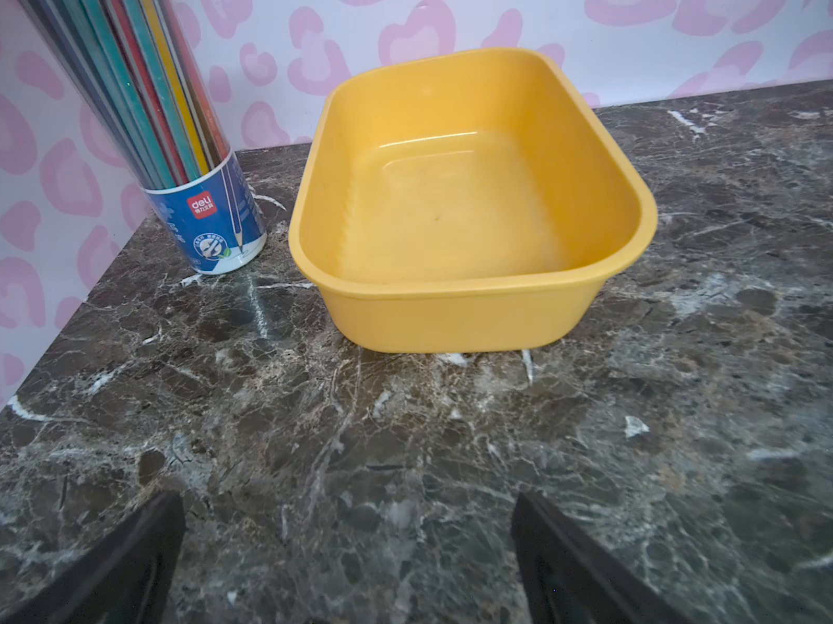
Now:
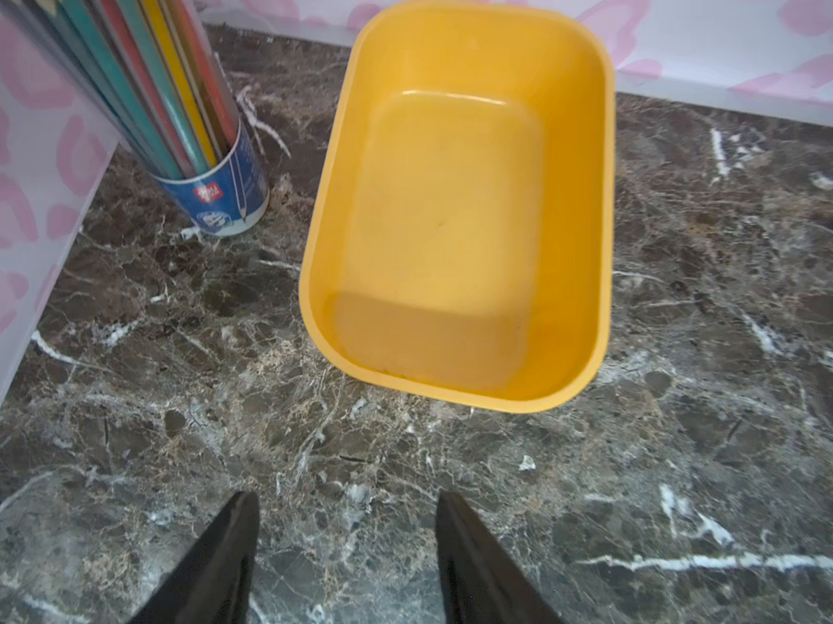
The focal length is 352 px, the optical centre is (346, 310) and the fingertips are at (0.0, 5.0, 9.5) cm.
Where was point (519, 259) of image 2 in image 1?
[529, 227]
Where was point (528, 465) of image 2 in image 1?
[637, 428]
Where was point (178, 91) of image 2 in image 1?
[169, 83]
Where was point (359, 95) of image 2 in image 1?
[337, 133]
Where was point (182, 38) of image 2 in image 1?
[172, 37]
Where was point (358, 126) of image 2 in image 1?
[341, 160]
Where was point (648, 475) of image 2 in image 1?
[825, 407]
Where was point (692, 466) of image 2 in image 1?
out of view
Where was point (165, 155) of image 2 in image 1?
[158, 156]
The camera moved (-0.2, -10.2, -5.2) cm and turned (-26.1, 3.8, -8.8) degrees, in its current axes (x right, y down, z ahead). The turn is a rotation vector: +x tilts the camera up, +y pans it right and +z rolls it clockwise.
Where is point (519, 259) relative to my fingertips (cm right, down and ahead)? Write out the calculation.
Match in image 1: (529, 227)
Lens distortion: small
Without the rotation = (529, 227) rotated by (26.1, -3.8, 8.8) degrees = (563, 67)
Disparity in y = 67 − 259 = -192 px
Pixels from centre = 67 − 310 = -243 px
Depth = (focal length × move down − pixels from centre × move ahead) / disparity = (352 × (-10.2) − (-243) × (-5.2)) / (-192) = (-3590.4 − 1263.6) / (-192) = -4854 / (-192) = 25.3 cm
Right of the camera ≈ 12.5 cm
Down from the camera ≈ -3.5 cm
Offset = (right, down, depth) − fingertips = (12.5, -3.5, 25.3) − (0.0, 5.0, 9.5) = (12.5, -8.5, 15.8) cm
Would the fingertips close on that exact spot? no
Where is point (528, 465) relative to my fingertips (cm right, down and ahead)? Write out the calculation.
Match in image 1: (637, 428)
Lens distortion: small
Without the rotation = (637, 428) rotated by (26.1, -3.8, 8.8) degrees = (575, 299)
Disparity in y = 299 − 465 = -166 px
Pixels from centre = 299 − 310 = -11 px
Depth = (focal length × move down − pixels from centre × move ahead) / disparity = (352 × (-10.2) − (-11) × (-5.2)) / (-166) = (-3590.4 − 57.2) / (-166) = -3647.6 / (-166) = 22.0 cm
Right of the camera ≈ 11.4 cm
Down from the camera ≈ 9.1 cm
Offset = (right, down, depth) − fingertips = (11.4, 9.1, 22.0) − (0.0, 5.0, 9.5) = (11.4, 4.1, 12.5) cm
Would the fingertips close on that exact spot? no
